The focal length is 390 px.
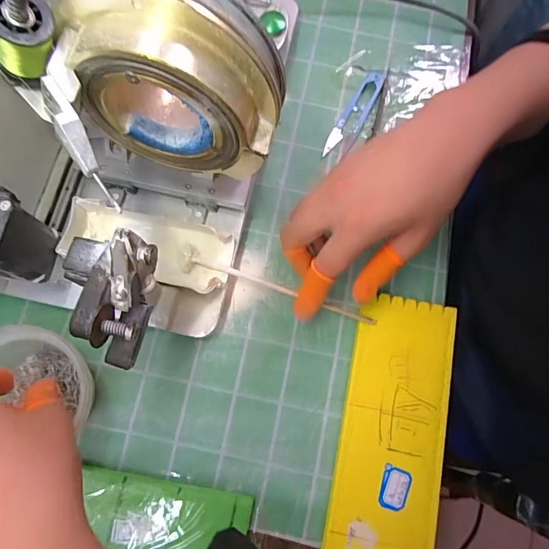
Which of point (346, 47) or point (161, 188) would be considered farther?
point (346, 47)

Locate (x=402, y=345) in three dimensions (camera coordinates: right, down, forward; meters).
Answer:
(0.108, 0.060, 0.322)

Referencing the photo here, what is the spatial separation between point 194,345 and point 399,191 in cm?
20.2

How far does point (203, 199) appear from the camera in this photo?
327mm

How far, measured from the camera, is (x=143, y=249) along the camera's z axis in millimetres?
207

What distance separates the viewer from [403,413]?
0.306 m

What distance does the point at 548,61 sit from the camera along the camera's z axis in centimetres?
27.7

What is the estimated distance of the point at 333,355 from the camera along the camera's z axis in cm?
33.1

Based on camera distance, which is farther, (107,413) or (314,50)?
(314,50)

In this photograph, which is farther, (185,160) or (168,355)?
(168,355)

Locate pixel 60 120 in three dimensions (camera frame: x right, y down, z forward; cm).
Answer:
(-9.9, -7.1, 18.6)

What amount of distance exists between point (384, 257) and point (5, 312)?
0.318m

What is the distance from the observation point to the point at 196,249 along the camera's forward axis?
12.92 inches

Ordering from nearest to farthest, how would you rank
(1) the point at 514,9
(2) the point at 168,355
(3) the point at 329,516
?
(3) the point at 329,516 < (2) the point at 168,355 < (1) the point at 514,9

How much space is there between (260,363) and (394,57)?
13.40 inches

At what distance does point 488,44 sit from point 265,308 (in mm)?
653

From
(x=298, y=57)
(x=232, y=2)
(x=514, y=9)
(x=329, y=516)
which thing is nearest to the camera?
(x=232, y=2)

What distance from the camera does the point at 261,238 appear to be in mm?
357

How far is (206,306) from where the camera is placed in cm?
32.0

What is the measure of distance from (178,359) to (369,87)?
0.321 meters

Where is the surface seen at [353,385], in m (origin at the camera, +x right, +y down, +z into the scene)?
(0.065, 0.091, 0.313)

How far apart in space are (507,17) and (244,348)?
698 mm

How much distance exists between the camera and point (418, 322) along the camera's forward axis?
0.328m
